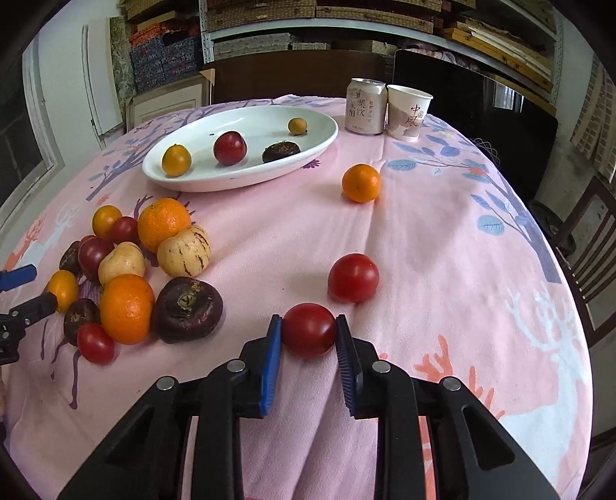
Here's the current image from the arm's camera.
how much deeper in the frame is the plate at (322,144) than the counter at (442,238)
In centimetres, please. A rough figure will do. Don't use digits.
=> four centimetres
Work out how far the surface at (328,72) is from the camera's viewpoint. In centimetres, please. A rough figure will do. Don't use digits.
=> eighty-one centimetres
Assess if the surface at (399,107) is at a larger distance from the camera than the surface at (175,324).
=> yep
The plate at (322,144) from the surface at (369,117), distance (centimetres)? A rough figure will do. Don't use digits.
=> sixteen centimetres
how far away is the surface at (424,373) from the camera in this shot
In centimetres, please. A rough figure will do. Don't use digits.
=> eleven centimetres
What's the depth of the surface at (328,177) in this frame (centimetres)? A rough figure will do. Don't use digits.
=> twenty-four centimetres
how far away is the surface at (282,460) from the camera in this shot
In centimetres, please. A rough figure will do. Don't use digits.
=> nine centimetres
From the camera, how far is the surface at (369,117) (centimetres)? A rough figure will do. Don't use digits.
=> thirty centimetres
